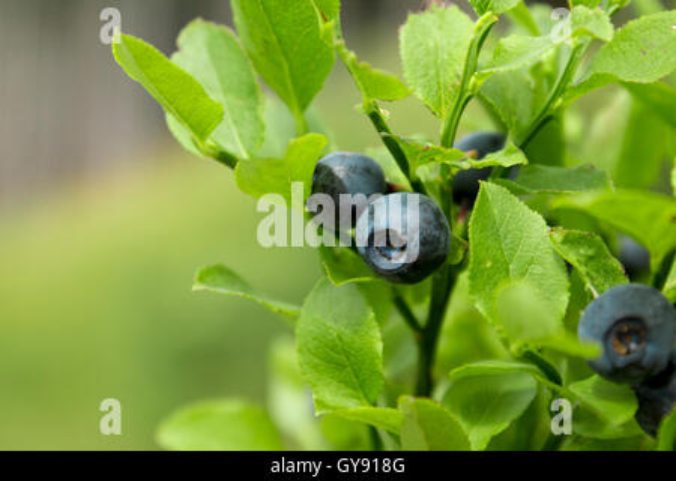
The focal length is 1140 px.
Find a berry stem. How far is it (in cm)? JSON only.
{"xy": [467, 78], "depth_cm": 9.9}
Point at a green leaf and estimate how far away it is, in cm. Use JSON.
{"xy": [513, 251], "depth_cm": 9.5}
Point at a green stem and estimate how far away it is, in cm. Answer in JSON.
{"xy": [376, 114], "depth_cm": 9.6}
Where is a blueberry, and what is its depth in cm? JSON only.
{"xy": [403, 236], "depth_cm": 9.4}
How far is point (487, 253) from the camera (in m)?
0.095
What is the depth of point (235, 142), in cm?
11.0
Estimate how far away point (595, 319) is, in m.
0.091
